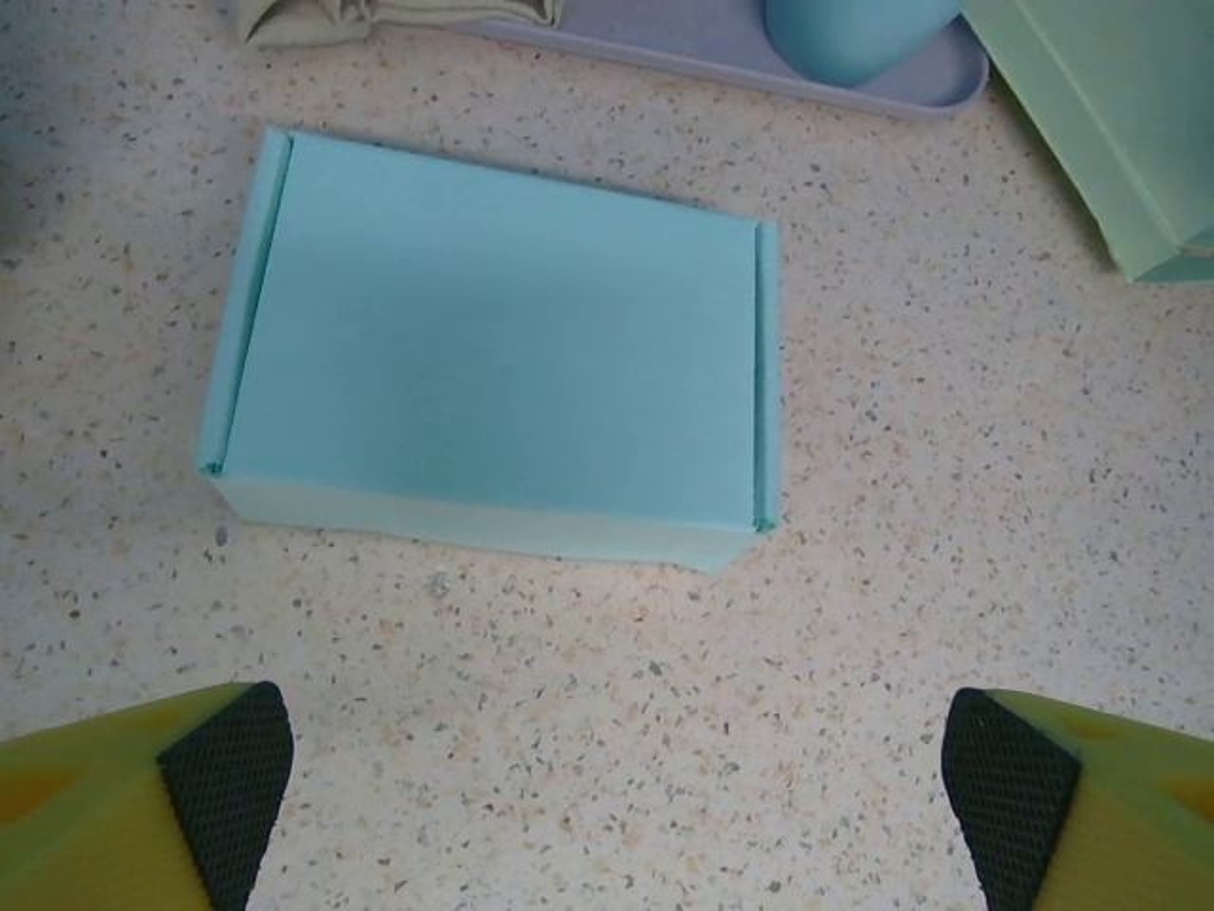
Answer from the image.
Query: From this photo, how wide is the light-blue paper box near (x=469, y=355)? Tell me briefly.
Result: That'd be about 0.153 m.
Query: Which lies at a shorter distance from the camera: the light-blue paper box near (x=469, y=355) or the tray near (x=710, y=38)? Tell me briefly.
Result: The light-blue paper box is closer to the camera.
